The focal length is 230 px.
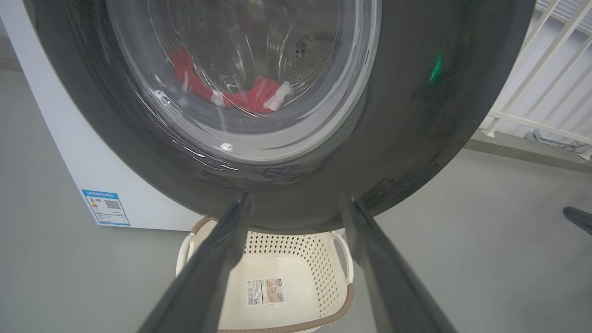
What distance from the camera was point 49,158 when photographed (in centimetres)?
62.3

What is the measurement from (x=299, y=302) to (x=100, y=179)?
46.0 cm

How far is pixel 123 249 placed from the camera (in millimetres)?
485

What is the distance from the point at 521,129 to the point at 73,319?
227.7cm

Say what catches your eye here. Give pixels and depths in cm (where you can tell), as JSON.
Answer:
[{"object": "white railing", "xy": [546, 70], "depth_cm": 118.3}, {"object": "clothes", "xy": [250, 100]}]

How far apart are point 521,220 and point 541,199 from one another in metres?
0.34

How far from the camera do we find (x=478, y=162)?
1215 mm

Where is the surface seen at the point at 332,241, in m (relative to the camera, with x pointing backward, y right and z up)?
(-0.468, 0.074, -0.163)

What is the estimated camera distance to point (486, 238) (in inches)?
29.84

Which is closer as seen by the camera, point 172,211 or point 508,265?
point 172,211

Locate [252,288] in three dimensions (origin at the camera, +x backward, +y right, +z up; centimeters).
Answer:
(-47.3, -9.3, -26.6)

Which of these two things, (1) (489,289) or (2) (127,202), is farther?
(1) (489,289)

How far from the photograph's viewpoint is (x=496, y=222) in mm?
839

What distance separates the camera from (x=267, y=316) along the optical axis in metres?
0.44

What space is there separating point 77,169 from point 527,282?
1.18m

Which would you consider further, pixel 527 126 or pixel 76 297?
pixel 527 126

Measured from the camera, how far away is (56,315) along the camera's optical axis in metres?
0.37

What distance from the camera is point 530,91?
4.165ft
